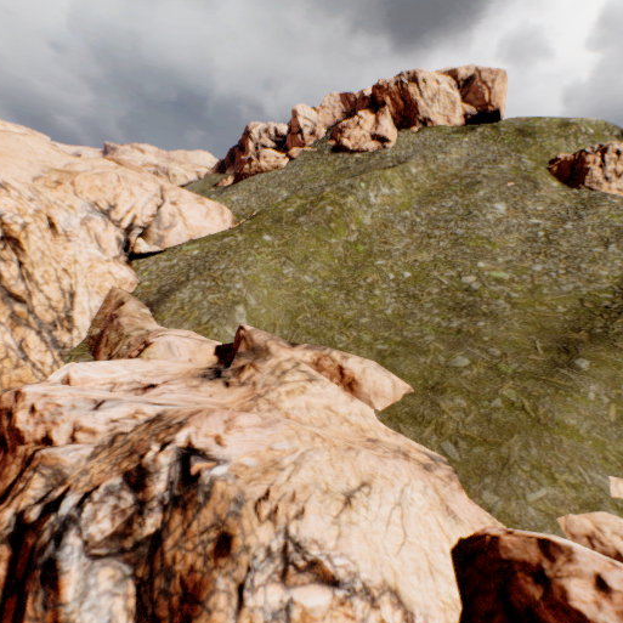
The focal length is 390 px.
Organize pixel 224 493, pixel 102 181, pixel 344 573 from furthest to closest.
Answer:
1. pixel 102 181
2. pixel 224 493
3. pixel 344 573

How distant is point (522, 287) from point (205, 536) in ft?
102

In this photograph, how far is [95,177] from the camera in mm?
37040

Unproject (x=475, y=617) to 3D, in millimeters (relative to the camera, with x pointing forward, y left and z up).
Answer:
(8777, -4020, -7508)

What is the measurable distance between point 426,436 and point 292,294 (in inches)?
732

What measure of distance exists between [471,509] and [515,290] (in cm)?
2251

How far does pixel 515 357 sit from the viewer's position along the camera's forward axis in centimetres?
2297

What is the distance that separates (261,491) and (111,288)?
2937 centimetres

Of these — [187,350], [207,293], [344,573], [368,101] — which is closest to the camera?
[344,573]

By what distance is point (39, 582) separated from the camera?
8923 millimetres

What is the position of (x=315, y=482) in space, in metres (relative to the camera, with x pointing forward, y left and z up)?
(10.13, -0.12, -4.63)

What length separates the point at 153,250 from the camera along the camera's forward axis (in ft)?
132

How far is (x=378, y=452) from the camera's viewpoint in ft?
45.9

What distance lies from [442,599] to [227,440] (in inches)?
276

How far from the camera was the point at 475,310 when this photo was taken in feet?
97.1

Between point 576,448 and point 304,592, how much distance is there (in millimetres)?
14209

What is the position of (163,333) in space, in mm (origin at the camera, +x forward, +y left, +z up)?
(26416, 9779, -1574)

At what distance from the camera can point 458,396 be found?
2050 cm

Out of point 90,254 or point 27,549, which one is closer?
point 27,549

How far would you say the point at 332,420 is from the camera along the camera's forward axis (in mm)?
17259

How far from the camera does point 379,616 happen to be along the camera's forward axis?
27.4 feet

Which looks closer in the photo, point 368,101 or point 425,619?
point 425,619

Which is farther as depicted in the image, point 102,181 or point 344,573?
point 102,181
